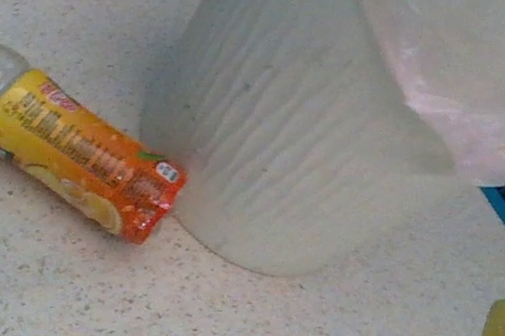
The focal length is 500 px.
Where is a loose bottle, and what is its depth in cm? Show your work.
Pixel: (62, 148)
Edge pixels: (4, 155), (56, 83)
Size in pixels = √((56 − 4)² + (155 − 83)²) = 89 px
Real size ≈ 5.4 cm
Depth = focal length × real size / size in pixels = 500 × 5.4 / 89 = 30.3 cm
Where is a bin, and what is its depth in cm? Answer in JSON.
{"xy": [294, 128], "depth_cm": 28.4}
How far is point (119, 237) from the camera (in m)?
0.35
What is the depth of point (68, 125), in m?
0.31
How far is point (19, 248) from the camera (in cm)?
30.6
